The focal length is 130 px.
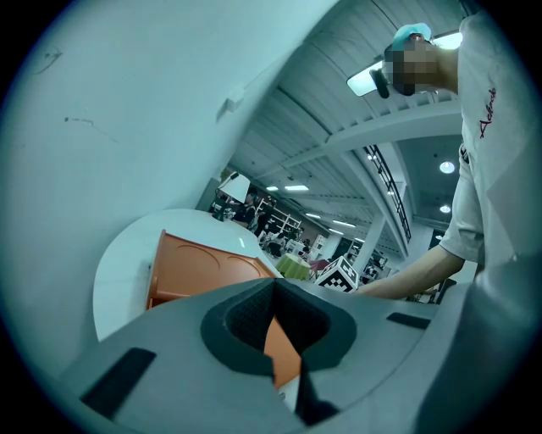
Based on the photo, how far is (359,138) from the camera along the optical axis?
4.295 ft

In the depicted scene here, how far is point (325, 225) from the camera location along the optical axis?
4645 mm

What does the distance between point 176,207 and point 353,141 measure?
2044mm

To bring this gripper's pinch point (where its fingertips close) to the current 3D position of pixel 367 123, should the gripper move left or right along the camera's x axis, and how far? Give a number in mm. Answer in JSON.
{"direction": "right", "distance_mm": 1165}

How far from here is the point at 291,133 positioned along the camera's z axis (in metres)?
2.25

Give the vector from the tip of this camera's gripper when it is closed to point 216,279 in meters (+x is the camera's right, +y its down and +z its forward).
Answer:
(-0.097, 0.046, 0.070)

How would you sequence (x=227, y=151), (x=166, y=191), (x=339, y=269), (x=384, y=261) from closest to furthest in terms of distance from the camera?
(x=339, y=269) → (x=166, y=191) → (x=227, y=151) → (x=384, y=261)

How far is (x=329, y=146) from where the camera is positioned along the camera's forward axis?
1763 mm

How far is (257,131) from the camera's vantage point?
8.748 feet

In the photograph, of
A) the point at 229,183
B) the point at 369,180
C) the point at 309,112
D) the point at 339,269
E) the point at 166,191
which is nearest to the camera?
the point at 339,269

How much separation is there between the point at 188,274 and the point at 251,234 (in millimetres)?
906

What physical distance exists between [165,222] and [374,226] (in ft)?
12.79

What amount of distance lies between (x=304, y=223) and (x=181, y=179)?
453.2 centimetres

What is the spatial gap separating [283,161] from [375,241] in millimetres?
3264

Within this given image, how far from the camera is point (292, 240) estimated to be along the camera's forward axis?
4.59 metres

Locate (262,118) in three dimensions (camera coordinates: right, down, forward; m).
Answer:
(-0.212, -1.935, 2.162)

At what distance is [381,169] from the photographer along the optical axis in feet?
9.01

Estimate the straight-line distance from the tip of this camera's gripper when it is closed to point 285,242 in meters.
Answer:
4.63

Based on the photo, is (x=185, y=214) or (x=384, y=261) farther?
(x=384, y=261)

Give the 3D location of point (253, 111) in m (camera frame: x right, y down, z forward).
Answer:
(-0.218, -1.189, 1.206)

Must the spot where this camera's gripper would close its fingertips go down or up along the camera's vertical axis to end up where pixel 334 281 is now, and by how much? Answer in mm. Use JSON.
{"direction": "down", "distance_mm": 82}

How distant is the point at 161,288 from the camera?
0.10m

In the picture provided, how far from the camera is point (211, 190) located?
4.558 ft

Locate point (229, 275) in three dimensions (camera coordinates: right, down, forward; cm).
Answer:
(-7.7, 10.6, 20.8)

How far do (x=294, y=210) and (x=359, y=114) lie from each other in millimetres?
3735

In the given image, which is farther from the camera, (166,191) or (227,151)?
(227,151)

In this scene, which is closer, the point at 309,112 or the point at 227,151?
the point at 227,151
